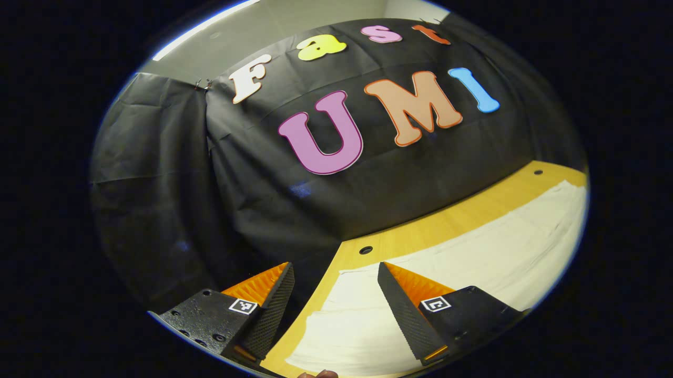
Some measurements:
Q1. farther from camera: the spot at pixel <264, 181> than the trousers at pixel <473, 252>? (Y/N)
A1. Y

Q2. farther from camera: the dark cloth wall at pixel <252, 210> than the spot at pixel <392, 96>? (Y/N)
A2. Y

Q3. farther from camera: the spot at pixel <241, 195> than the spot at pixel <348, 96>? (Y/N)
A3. Y

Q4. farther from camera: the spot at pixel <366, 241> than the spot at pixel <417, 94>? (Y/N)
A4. Y

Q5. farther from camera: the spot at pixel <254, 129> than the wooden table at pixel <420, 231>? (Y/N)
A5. Y

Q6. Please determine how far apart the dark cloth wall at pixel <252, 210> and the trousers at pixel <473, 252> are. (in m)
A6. 0.821 m

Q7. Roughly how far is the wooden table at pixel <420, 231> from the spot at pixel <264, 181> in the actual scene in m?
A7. 0.655 m

